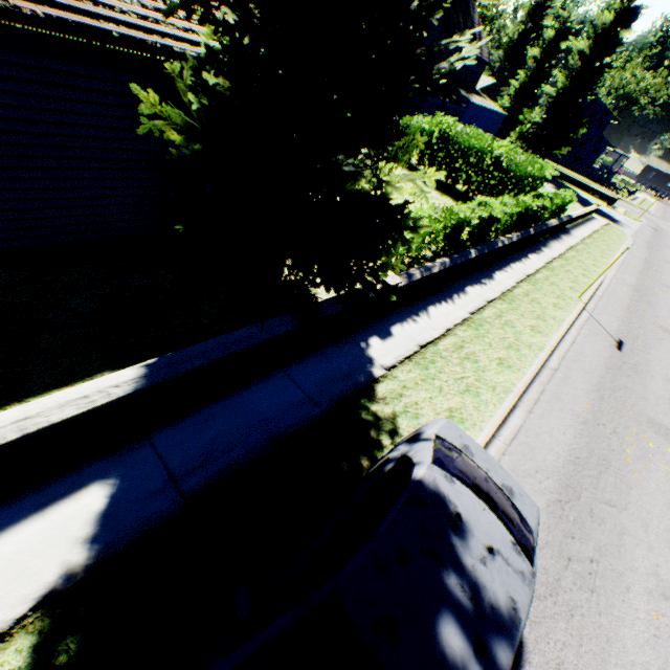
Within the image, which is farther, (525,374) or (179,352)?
(525,374)

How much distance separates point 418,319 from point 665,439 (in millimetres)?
6602

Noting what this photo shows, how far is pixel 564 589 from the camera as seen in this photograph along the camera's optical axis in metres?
4.68

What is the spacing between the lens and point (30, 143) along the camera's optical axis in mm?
4988

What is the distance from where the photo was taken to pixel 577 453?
22.2 feet

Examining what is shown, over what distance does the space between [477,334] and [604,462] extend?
3.65m

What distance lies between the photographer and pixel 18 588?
3.01 meters

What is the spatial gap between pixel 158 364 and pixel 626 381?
38.9ft

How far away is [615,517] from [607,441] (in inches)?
79.3

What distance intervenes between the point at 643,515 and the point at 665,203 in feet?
308

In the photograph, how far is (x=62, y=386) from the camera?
4.49 metres

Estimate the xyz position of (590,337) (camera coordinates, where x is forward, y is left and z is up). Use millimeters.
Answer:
(10938, -8357, -85)

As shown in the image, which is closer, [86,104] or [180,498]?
[180,498]

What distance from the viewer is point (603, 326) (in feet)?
39.3

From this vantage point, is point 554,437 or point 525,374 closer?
point 554,437

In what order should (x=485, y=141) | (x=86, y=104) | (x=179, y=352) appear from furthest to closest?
1. (x=485, y=141)
2. (x=86, y=104)
3. (x=179, y=352)

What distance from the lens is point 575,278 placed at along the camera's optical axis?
47.3 feet

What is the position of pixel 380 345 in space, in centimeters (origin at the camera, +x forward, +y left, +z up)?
(706, -96, -23)

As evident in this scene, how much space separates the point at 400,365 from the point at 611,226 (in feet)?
101

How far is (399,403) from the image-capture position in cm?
605

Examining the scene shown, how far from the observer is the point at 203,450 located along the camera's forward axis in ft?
14.4

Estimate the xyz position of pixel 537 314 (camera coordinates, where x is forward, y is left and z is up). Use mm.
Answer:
(10625, -6425, 647)

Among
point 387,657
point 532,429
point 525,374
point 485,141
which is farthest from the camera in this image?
point 485,141
